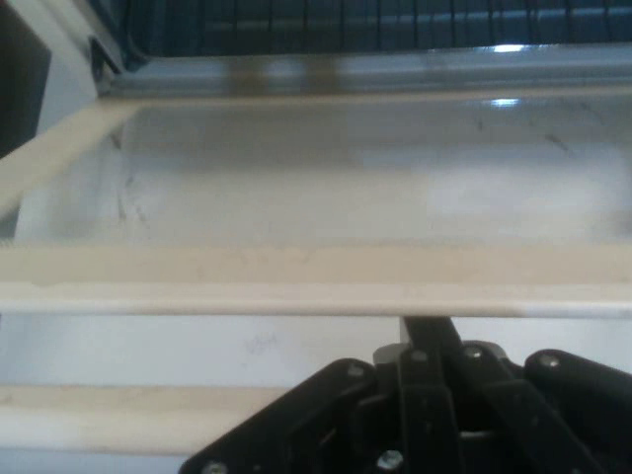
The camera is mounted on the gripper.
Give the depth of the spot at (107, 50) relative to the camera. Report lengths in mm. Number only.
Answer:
366
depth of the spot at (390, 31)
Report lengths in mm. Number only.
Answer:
411
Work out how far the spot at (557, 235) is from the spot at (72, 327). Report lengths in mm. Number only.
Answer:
309
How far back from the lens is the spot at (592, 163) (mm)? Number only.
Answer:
385
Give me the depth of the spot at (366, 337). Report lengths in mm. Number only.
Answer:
365
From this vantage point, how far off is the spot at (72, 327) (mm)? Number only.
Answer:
381
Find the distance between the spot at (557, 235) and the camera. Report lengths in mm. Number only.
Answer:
372
